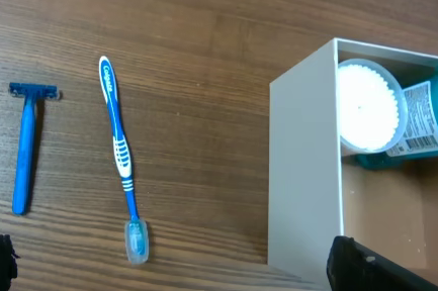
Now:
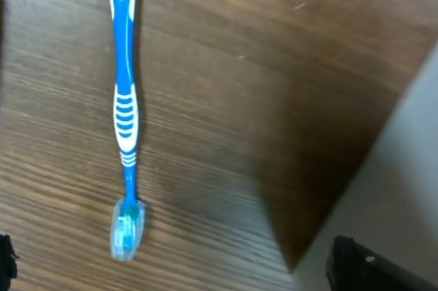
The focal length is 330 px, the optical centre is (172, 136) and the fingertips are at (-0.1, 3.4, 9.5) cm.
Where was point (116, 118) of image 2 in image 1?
[117, 156]
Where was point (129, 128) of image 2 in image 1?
[126, 160]
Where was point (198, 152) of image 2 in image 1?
[171, 174]
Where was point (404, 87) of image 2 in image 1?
[268, 113]
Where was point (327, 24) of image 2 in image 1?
[214, 90]
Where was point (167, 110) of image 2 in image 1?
[145, 152]
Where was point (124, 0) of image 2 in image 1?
[112, 91]
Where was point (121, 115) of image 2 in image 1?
[119, 153]
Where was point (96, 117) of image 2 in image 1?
[103, 165]
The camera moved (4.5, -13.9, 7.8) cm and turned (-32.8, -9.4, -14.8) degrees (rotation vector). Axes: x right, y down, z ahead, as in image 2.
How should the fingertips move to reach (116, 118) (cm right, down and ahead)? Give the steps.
Same point in image 1: (117, 156)
Lens distortion: small
Without the rotation = (117, 156) rotated by (32.8, 9.4, 14.8) degrees = (192, -57)
Disparity in y = -57 - 118 = -175 px
Pixels from centre = -57 - 136 = -193 px
Depth = (focal length * move down - pixels from centre * move ahead) / disparity = (330 * (-13.9) - (-193) * 7.8) / (-175) = (-4587 - (-1505.4)) / (-175) = -3081.6 / (-175) = 17.6 cm
Right of the camera = (x - centre x) * depth / focal length = (116 - 172) * 17.6 / 330 = -3.0 cm
Down from the camera = (y - centre y) * depth / focal length = (118 - 136) * 17.6 / 330 = -1.0 cm
Offset = (right, down, depth) - fingertips = (-3.0, -1.0, 17.6) - (-0.1, 3.4, 9.5) = (-2.9, -4.4, 8.1) cm
Would the fingertips close on that exact spot? no
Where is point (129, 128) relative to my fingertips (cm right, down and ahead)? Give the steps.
Same point in image 1: (126, 160)
Lens distortion: small
Without the rotation = (126, 160) rotated by (32.8, 9.4, 14.8) degrees = (201, -49)
Disparity in y = -49 - 128 = -177 px
Pixels from centre = -49 - 136 = -185 px
Depth = (focal length * move down - pixels from centre * move ahead) / disparity = (330 * (-13.9) - (-185) * 7.8) / (-177) = (-4587 - (-1443)) / (-177) = -3144 / (-177) = 17.8 cm
Right of the camera = (x - centre x) * depth / focal length = (129 - 172) * 17.8 / 330 = -2.3 cm
Down from the camera = (y - centre y) * depth / focal length = (128 - 136) * 17.8 / 330 = -0.4 cm
Offset = (right, down, depth) - fingertips = (-2.3, -0.4, 17.8) - (-0.1, 3.4, 9.5) = (-2.2, -3.8, 8.3) cm
Would the fingertips close on that exact spot? no
